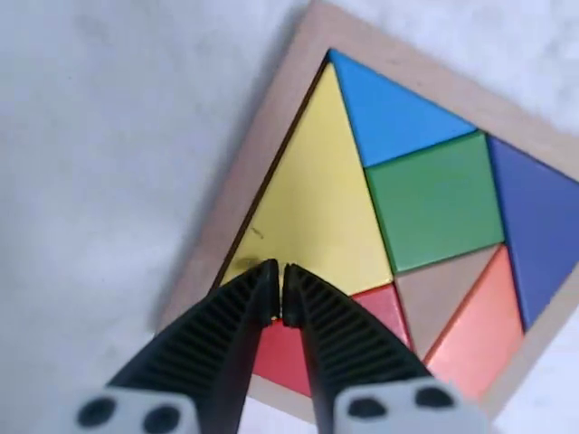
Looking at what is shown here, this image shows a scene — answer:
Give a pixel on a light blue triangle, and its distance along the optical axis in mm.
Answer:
(389, 108), 116 mm

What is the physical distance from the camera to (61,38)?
118mm

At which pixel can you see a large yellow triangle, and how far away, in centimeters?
(317,190), 12.2 centimeters

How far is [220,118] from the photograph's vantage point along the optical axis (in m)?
0.124

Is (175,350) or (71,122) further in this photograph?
(71,122)

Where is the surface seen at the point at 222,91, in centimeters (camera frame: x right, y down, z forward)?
(-2.3, -3.8, 12.2)

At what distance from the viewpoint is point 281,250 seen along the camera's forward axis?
12.8 centimetres

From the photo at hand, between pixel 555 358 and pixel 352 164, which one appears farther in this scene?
pixel 555 358

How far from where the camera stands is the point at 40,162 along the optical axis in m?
0.128

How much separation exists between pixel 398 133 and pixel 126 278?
0.325 ft

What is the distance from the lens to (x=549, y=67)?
0.121 meters

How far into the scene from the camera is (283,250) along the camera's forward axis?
0.128 metres

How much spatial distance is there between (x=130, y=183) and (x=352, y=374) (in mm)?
90

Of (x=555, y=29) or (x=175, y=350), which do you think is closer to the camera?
(x=175, y=350)

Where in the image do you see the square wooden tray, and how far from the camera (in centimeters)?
(267,136), 12.4 centimeters

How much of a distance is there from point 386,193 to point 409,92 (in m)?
0.029

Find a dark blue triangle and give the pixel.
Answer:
(538,226)

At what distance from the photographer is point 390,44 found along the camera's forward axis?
11.2cm

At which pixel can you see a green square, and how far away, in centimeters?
(434, 203), 12.2 centimeters

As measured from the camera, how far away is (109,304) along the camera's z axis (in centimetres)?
13.9

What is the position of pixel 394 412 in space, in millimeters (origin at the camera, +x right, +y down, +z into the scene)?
(16, 34, 70)

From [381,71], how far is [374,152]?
2.2 cm
